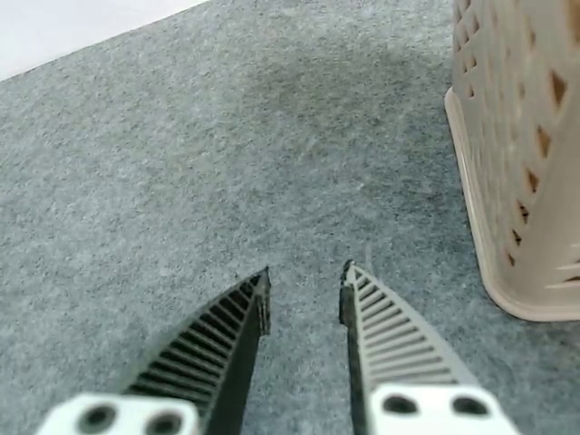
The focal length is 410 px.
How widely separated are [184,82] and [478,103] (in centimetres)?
22.7

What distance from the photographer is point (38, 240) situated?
267 millimetres

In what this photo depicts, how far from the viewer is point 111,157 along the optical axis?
0.291 metres

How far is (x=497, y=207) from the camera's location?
150mm

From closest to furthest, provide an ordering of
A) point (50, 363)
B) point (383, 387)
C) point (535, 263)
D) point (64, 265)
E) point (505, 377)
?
point (383, 387), point (535, 263), point (505, 377), point (50, 363), point (64, 265)

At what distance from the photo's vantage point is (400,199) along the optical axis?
0.203 m

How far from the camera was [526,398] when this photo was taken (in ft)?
0.472

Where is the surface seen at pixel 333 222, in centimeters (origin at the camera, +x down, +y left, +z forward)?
(0.3, -2.2, 20.7)

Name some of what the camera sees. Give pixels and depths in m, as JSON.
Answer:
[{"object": "basket", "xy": [520, 164], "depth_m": 0.118}]

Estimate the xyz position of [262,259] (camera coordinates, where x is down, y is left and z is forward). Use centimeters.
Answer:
(2.2, 1.4, 20.8)

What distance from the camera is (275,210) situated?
22.3 cm

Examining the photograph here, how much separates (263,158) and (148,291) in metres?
0.100

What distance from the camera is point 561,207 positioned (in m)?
0.105

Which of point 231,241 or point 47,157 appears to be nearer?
point 231,241

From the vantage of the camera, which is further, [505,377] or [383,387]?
[505,377]

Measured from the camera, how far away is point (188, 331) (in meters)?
0.101

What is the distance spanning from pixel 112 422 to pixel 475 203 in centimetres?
16.4

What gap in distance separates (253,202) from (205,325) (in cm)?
13.1
